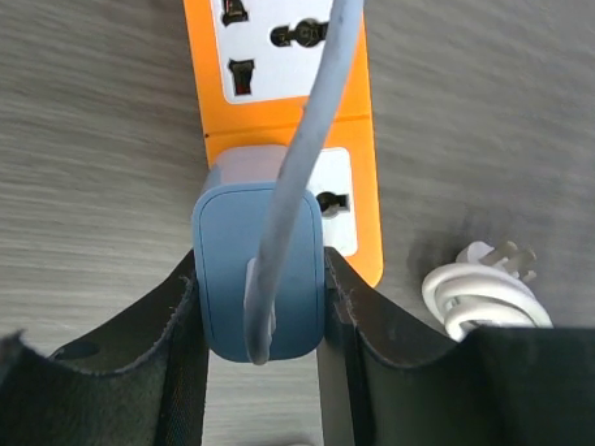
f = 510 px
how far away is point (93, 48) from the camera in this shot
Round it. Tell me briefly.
Its depth is about 17 centimeters.
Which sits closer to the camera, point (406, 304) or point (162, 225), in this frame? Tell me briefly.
That would be point (162, 225).
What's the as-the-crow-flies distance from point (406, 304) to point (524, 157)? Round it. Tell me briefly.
Approximately 10 centimeters.
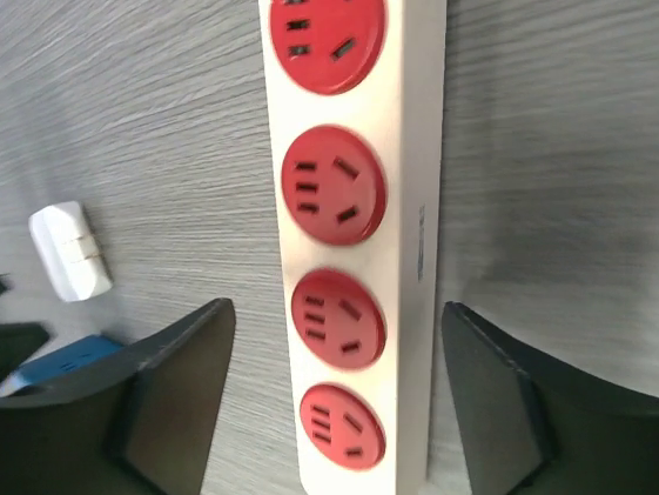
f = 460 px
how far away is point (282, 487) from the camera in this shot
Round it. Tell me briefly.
Its depth is about 26 centimeters.
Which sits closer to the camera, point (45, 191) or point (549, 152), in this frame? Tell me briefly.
That would be point (549, 152).
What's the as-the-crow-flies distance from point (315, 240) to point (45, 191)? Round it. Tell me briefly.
Approximately 28 centimeters.
